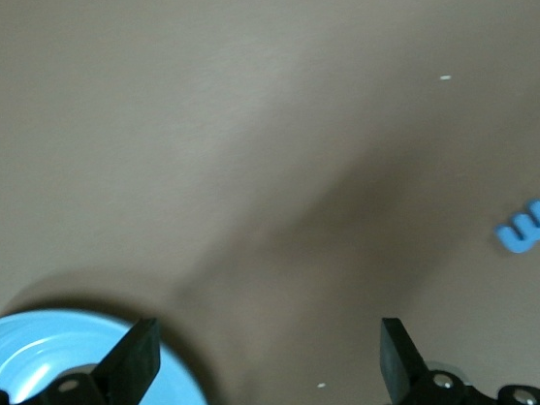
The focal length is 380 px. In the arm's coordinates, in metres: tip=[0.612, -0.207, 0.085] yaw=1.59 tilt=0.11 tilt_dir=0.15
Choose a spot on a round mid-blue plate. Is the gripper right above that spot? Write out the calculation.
Round mid-blue plate: pixel (30, 347)
Spot straight below the gripper: (277, 249)
Error right in the image ≈ -0.172 m
Error up in the image ≈ -0.064 m
Image right, in the arm's axes = (cos(yaw), sin(yaw)) = (cos(1.59), sin(1.59)) = (-0.019, 1.000)
Image up, in the arm's axes = (-sin(yaw), cos(yaw)) = (-1.000, -0.019)
Move = error right × image right + error up × image up = -0.172 × (-0.019, 1.000) + (-0.064) × (-1.000, -0.019) = (0.067, -0.171) m
Goal = tip + move = (0.612, -0.207) + (0.067, -0.171) = (0.679, -0.378) m
Distance to move = √(0.067² + (-0.171)²) = 0.184 m
Lined up (within 0.02 m)? 0.184 ≥ 0.02, so no
